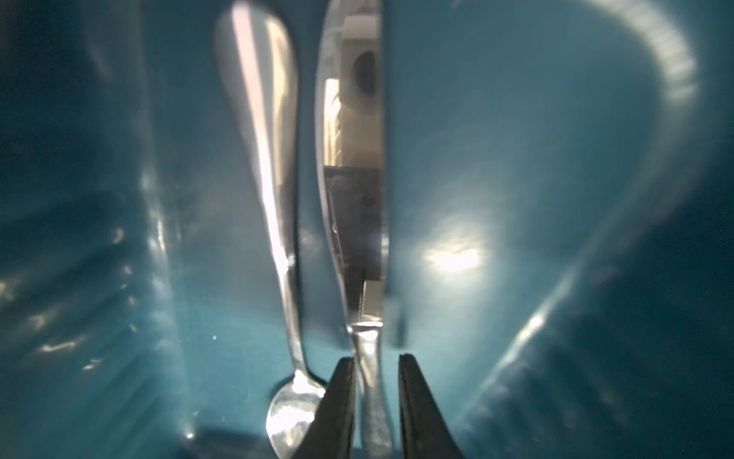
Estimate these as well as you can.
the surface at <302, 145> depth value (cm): 6.6
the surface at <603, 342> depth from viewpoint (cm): 7.6
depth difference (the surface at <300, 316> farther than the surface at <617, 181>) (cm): 2.7
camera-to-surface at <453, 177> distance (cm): 7.1
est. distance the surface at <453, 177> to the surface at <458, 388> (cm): 9.4
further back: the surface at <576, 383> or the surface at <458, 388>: surface at <458, 388>
